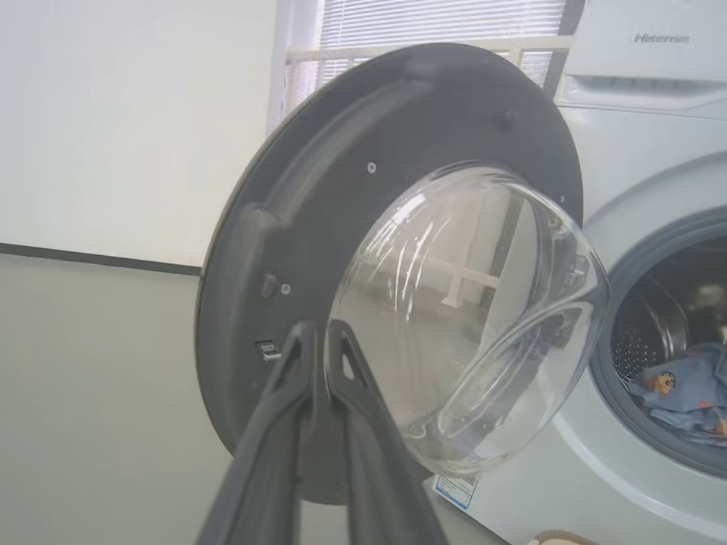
[INFO] foreground pick, pixel [88, 244] vs pixel [60, 67]: Pixel [60, 67].
[INFO] camera depth of pixel [547, 309]: 0.4 meters.
[INFO] further back: pixel [93, 179] or pixel [138, 446]: Pixel [93, 179].
[INFO] front-most of pixel [99, 196], pixel [566, 306]: Pixel [566, 306].
[INFO] true distance pixel [99, 196] to pixel [547, 309]: 1.9 meters.
[INFO] pixel [88, 244] → pixel [566, 306] length: 1.9 meters.
[INFO] line length pixel [93, 179] to pixel [60, 67]: 0.4 meters.
